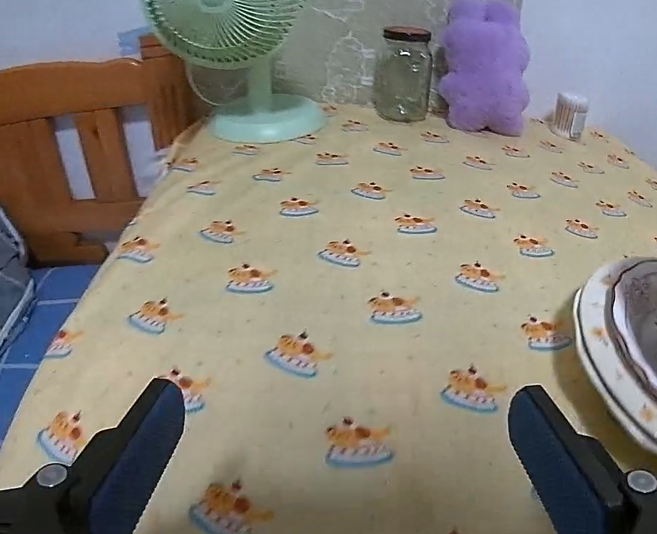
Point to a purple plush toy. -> (484, 66)
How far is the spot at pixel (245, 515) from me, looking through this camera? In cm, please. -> 20.1 cm.
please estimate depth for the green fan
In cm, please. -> 42.6 cm.
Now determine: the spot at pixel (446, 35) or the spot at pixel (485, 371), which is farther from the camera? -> The spot at pixel (446, 35).
